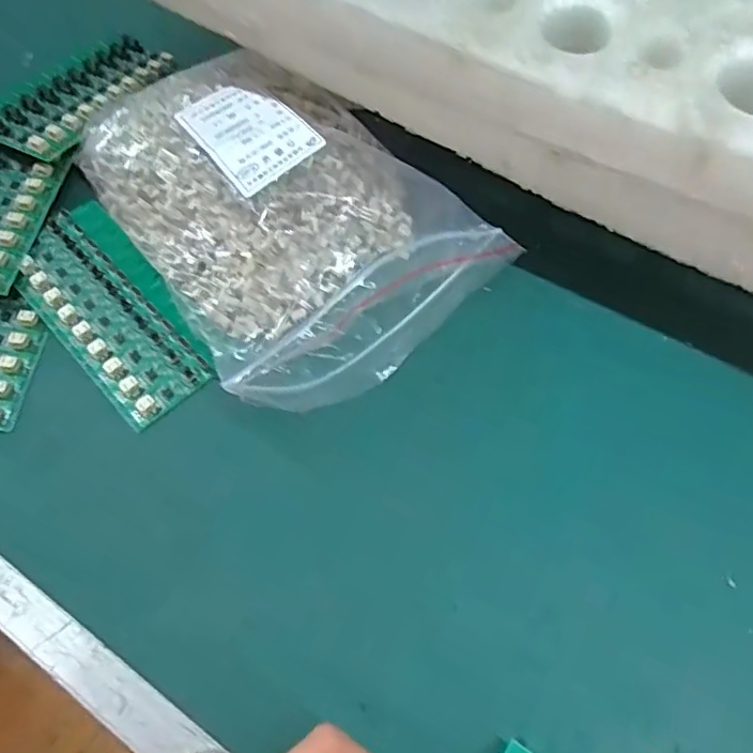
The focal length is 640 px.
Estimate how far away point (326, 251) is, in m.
0.32
